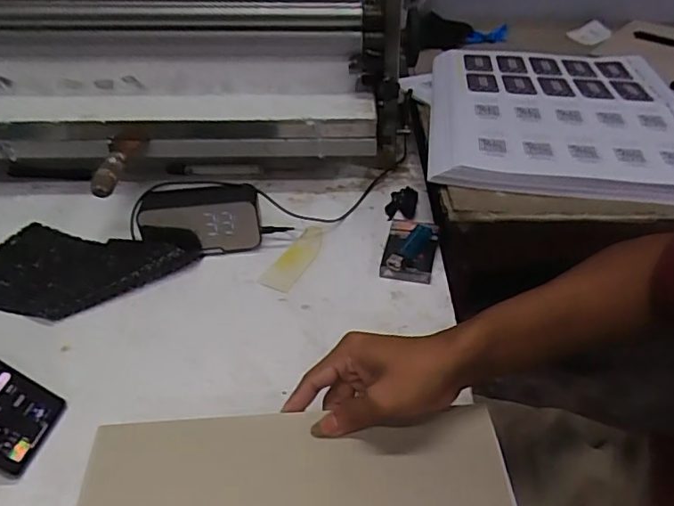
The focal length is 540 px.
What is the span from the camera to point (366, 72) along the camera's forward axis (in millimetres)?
785

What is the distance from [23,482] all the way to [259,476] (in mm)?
209

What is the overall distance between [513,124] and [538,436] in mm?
392

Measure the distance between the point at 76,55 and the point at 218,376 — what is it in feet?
1.869

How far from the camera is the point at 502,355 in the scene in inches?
16.00

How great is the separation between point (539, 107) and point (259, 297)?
1.518ft

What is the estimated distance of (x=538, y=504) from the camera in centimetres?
49.8

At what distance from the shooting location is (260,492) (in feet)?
1.298

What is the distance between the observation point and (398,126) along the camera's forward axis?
0.810 metres

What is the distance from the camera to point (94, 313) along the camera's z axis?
606mm

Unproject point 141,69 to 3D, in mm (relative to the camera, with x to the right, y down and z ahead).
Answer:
(-292, -275, 826)

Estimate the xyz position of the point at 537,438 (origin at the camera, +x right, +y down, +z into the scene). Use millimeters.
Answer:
(200, 185, 529)

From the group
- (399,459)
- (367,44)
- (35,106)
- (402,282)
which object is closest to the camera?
(399,459)

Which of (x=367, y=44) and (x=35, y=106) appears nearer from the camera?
(x=367, y=44)

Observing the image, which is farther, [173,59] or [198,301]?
[173,59]

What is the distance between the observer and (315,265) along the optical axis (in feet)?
2.190

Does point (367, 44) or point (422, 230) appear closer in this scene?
point (422, 230)

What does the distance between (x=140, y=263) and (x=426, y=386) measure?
39.6 centimetres

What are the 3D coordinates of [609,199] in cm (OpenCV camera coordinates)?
(30.9, -6.0, 59.7)

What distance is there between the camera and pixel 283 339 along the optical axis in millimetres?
571

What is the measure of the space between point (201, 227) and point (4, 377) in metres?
0.262

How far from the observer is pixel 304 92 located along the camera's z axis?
0.802 meters

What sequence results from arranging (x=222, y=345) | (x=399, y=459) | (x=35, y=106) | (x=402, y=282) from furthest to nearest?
(x=35, y=106) > (x=402, y=282) > (x=222, y=345) > (x=399, y=459)
